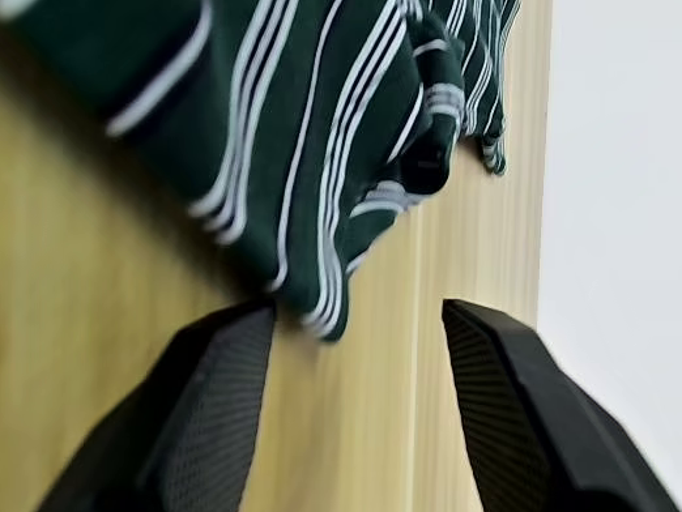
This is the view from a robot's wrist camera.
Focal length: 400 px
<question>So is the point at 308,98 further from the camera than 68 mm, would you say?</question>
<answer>yes</answer>
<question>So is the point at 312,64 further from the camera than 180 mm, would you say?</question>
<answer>no</answer>
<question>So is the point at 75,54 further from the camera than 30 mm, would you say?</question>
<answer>yes</answer>
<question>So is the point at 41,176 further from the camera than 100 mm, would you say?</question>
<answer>no</answer>
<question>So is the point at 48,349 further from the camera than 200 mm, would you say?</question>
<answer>no</answer>
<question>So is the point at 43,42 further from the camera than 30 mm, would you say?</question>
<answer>yes</answer>
